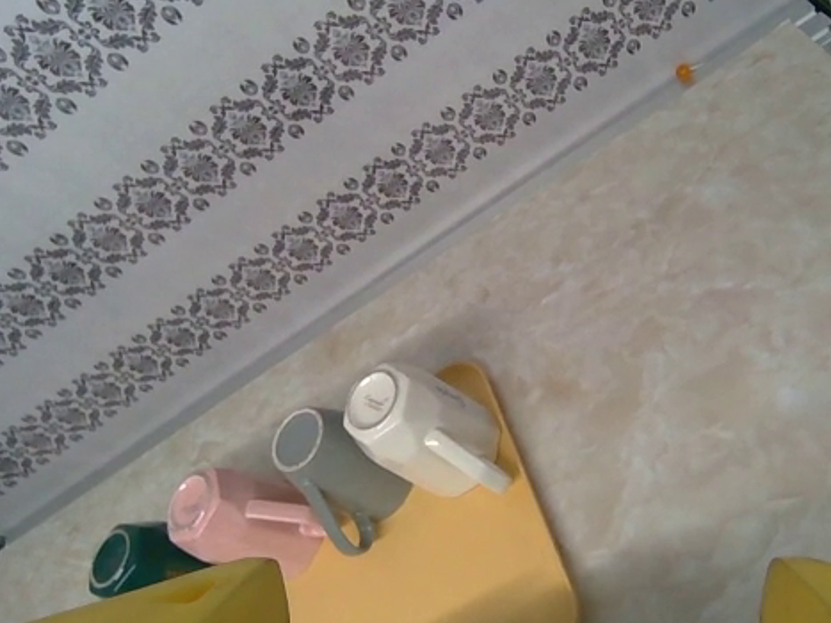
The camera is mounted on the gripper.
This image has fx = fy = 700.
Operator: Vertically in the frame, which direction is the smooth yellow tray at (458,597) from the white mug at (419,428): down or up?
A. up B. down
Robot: B
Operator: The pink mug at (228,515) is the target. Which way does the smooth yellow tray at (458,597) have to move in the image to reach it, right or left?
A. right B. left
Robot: B
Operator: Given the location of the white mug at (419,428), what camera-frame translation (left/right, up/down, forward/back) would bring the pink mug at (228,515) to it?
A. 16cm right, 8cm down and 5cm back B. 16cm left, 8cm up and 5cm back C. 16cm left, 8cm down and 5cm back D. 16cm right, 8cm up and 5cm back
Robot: D
